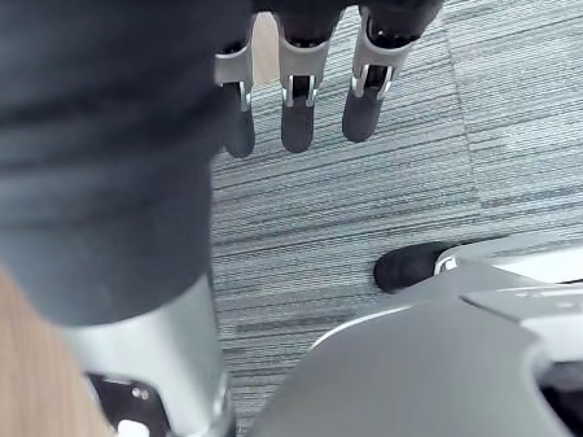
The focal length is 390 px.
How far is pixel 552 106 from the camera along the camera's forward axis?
561 mm

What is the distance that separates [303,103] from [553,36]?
1.821 ft

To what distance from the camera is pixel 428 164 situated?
587 mm

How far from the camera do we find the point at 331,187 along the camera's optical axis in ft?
2.017

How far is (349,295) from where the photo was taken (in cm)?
58.7

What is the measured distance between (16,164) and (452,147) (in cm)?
60.2

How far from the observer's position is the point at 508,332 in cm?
8.7

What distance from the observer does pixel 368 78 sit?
0.157 m

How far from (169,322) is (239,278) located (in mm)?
576

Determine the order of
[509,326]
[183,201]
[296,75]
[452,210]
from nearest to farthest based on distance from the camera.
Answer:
[183,201] → [509,326] → [296,75] → [452,210]

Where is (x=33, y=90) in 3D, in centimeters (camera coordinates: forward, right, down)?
(4.4, -3.0, -1.5)

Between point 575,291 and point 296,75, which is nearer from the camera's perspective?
point 575,291

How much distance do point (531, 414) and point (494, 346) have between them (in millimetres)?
17

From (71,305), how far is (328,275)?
1.809 ft

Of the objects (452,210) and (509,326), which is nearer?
(509,326)

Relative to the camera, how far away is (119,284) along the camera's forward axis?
59 millimetres

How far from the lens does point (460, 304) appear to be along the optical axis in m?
0.105

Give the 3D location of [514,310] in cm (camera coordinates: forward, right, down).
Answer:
(9.3, 5.0, 2.1)

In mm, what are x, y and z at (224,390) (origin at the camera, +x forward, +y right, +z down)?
(76, -13, 34)

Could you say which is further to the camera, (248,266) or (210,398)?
(248,266)

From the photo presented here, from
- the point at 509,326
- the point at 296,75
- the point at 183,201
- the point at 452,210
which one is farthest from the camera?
the point at 452,210

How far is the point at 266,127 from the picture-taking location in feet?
2.143

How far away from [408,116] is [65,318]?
60.3cm
